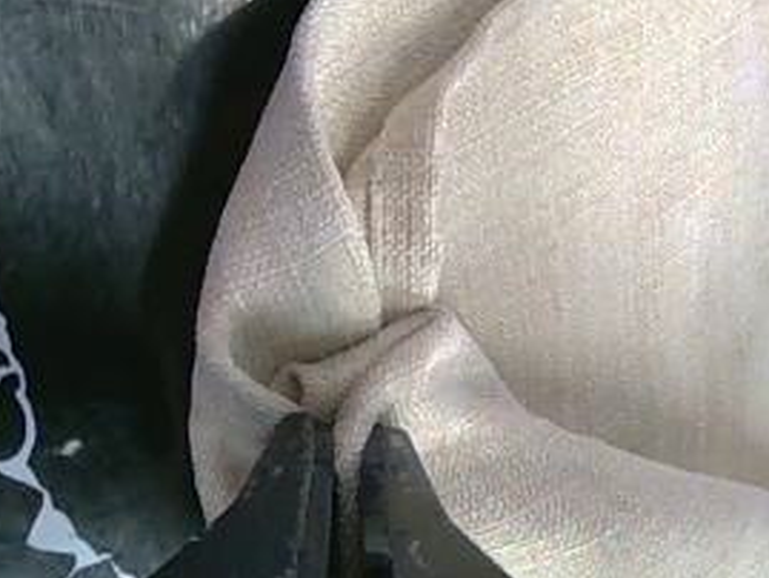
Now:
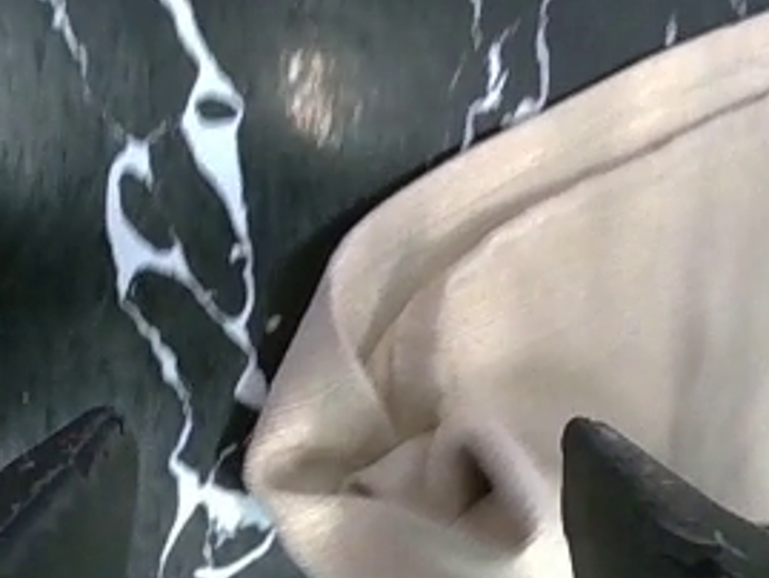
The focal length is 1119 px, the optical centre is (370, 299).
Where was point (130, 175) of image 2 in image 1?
out of view
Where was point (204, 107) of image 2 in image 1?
out of view
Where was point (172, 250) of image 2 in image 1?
out of view
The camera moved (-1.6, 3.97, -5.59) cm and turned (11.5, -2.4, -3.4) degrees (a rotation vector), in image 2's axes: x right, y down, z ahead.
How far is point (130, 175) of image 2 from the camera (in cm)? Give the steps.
In image 1: out of view, so can't triangulate
Depth ≈ 17.1 cm
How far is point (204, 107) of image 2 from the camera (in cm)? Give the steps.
In image 1: out of view, so can't triangulate
Depth ≈ 17.6 cm
